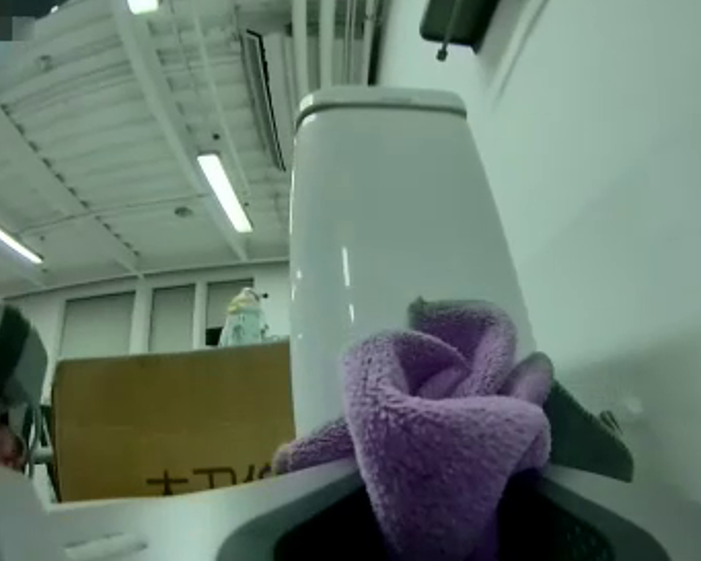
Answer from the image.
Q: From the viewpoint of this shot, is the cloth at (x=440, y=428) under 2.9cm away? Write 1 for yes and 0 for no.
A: 0
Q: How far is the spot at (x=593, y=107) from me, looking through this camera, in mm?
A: Around 218mm.
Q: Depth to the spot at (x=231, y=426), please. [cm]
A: Around 48.3cm.
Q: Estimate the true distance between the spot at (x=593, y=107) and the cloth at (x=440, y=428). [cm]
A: Around 32.5cm.
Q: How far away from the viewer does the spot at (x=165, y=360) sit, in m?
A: Around 0.526m.
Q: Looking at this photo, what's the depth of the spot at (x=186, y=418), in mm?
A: Around 490mm.
